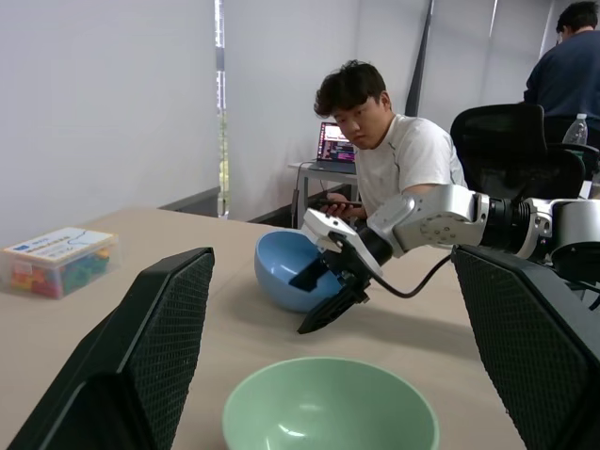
1. Let me know the depth of point (345, 118).
[A] 100.4 cm
[B] 32.5 cm
[C] 176.6 cm
[D] 57.1 cm
[A] 100.4 cm
2. Taking 30 cm as the threshold, is point (362, 298) beyond it from the camera?
[A] No
[B] Yes
[B] Yes
3. What's the range from the camera to point (525, 332)?
[A] 13.2 cm
[B] 7.1 cm
[C] 46.3 cm
[D] 24.7 cm
[B] 7.1 cm
4. Distance of the seated person seen at (381, 146) from the lens?
[A] 218.2 cm
[B] 105.2 cm
[B] 105.2 cm
5. Camera distance of point (390, 423)?
[A] 79.5 cm
[B] 46.1 cm
[C] 26.8 cm
[C] 26.8 cm
6. Is point (304, 307) less than 70 cm away from where the picture was taken?
[A] Yes
[B] No
[A] Yes
